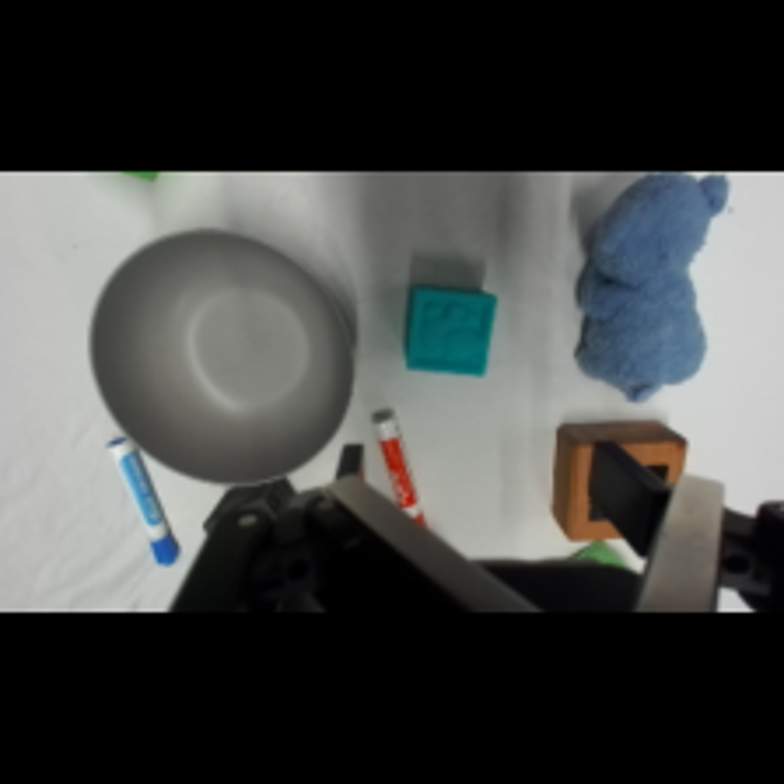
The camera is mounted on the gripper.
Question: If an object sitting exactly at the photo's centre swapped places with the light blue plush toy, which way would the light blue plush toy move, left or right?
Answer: Left.

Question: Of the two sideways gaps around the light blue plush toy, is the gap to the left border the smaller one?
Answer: No.

